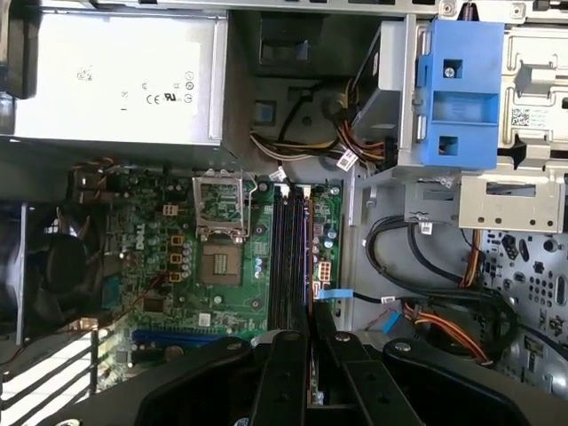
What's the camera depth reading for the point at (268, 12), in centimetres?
about 20.4 centimeters
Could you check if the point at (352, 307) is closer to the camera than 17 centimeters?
no
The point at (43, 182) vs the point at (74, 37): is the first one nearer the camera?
no
